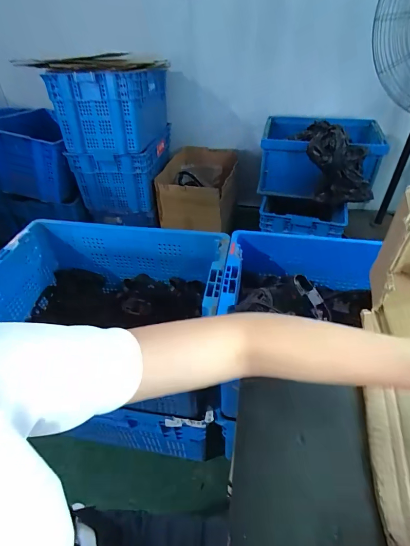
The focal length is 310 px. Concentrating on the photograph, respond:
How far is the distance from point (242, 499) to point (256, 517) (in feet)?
0.058

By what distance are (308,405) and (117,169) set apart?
1349 millimetres

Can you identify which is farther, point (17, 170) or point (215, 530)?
point (17, 170)

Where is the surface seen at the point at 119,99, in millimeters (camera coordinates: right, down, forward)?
(-331, -677, 1218)

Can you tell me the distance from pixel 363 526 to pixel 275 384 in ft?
0.443

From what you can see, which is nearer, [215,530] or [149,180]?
[215,530]

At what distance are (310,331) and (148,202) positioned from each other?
140.4cm

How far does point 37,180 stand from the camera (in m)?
1.482

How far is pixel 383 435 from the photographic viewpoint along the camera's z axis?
31.2cm

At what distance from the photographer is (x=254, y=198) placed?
75.76 inches

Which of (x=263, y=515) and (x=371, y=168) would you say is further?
(x=371, y=168)

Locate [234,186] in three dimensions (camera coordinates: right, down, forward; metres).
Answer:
(0.175, -0.523, 1.889)

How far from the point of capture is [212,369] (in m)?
0.282

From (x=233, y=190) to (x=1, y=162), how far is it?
1.197 meters

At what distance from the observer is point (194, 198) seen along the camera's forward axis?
150.6 cm

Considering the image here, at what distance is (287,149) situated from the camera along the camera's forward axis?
1367 millimetres

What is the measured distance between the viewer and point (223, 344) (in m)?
0.285

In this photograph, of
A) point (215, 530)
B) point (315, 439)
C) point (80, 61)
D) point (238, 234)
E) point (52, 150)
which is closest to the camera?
point (315, 439)

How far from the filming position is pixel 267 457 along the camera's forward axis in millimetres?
309

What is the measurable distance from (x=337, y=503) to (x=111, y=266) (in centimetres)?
84.1

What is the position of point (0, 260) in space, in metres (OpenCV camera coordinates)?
(-0.520, -0.032, 0.795)

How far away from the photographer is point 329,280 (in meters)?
0.860

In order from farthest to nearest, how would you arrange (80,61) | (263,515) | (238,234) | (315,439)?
1. (80,61)
2. (238,234)
3. (315,439)
4. (263,515)
